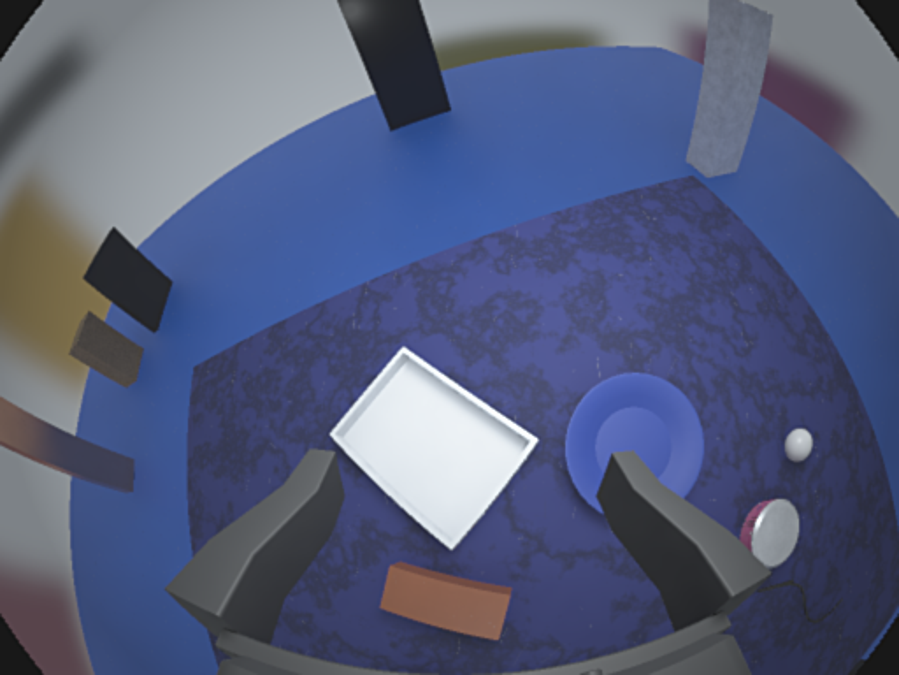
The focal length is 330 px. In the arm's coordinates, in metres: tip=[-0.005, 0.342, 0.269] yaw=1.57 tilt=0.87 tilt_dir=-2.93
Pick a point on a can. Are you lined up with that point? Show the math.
Can: at (761, 526)
Where the gripper would land if it went straight down: (512, 496)
Offset right in the image ~ 0.294 m
Offset up in the image ~ -0.087 m
Image right, in the arm's axes = (cos(yaw), sin(yaw)) = (cos(1.57), sin(1.57)) = (0.001, 1.000)
Image up, in the arm's axes = (-sin(yaw), cos(yaw)) = (-1.000, 0.001)
Move = offset right * image right + offset up * image up = 0.294 * (0.001, 1.000) + (-0.087) * (-1.000, 0.001) = (0.087, 0.294) m
Goal = tip + move = (-0.005, 0.342) + (0.087, 0.294) = (0.082, 0.636) m
Length of the move = sqrt(0.087**2 + 0.294**2) = 0.307 m
Lined up (within 0.02 m)? 0.307 >= 0.02, so no
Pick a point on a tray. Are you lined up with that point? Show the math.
Tray: at (432, 447)
Where the gripper would land if it went straight down: (512, 496)
Offset right in the image ~ -0.094 m
Offset up in the image ~ 0.061 m
Image right, in the arm's axes = (cos(yaw), sin(yaw)) = (cos(1.57), sin(1.57)) = (0.001, 1.000)
Image up, in the arm's axes = (-sin(yaw), cos(yaw)) = (-1.000, 0.001)
Move = offset right * image right + offset up * image up = -0.094 * (0.001, 1.000) + 0.061 * (-1.000, 0.001) = (-0.061, -0.094) m
Goal = tip + move = (-0.005, 0.342) + (-0.061, -0.094) = (-0.066, 0.248) m
Length of the move = sqrt((-0.061)**2 + (-0.094)**2) = 0.112 m
Lined up (within 0.02 m)? 0.112 >= 0.02, so no
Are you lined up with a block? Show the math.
Block: at (446, 600)
Where the gripper would land if it went straight down: (512, 496)
Offset right in the image ~ -0.066 m
Offset up in the image ~ -0.117 m
Image right, in the arm's axes = (cos(yaw), sin(yaw)) = (cos(1.57), sin(1.57)) = (0.001, 1.000)
Image up, in the arm's axes = (-sin(yaw), cos(yaw)) = (-1.000, 0.001)
Move = offset right * image right + offset up * image up = -0.066 * (0.001, 1.000) + (-0.117) * (-1.000, 0.001) = (0.117, -0.066) m
Goal = tip + move = (-0.005, 0.342) + (0.117, -0.066) = (0.112, 0.276) m
Length of the move = sqrt(0.117**2 + (-0.066)**2) = 0.134 m
Lined up (within 0.02 m)? 0.134 >= 0.02, so no
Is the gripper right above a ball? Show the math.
Ball: at (798, 445)
Where the gripper would land if it went straight down: (512, 496)
Offset right in the image ~ 0.377 m
Offset up in the image ~ -0.008 m (as if seen from straight overhead; perspective puts the point's pixel above the landing spot)
Image right, in the arm's axes = (cos(yaw), sin(yaw)) = (cos(1.57), sin(1.57)) = (0.001, 1.000)
Image up, in the arm's axes = (-sin(yaw), cos(yaw)) = (-1.000, 0.001)
Move = offset right * image right + offset up * image up = 0.377 * (0.001, 1.000) + (-0.008) * (-1.000, 0.001) = (0.008, 0.377) m
Goal = tip + move = (-0.005, 0.342) + (0.008, 0.377) = (0.003, 0.719) m
Length of the move = sqrt(0.008**2 + 0.377**2) = 0.377 m
Lined up (within 0.02 m)? 0.377 >= 0.02, so no
